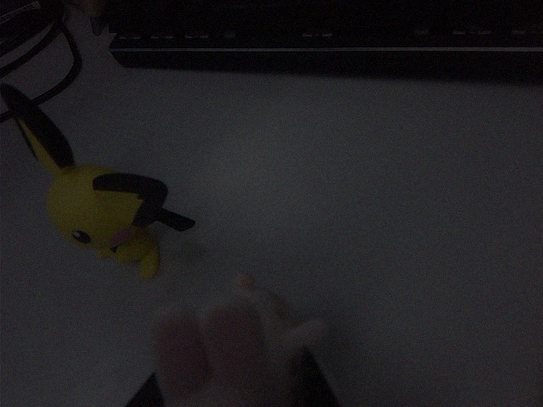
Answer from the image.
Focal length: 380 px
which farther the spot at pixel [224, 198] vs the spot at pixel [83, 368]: the spot at pixel [224, 198]
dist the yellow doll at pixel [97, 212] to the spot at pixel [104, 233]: 1 cm
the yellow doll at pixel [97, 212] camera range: 12 cm
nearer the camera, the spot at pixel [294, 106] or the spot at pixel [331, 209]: the spot at pixel [331, 209]
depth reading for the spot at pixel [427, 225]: 15 cm
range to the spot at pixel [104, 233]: 13 cm
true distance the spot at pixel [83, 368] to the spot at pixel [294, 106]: 15 cm
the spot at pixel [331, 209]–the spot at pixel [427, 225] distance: 4 cm
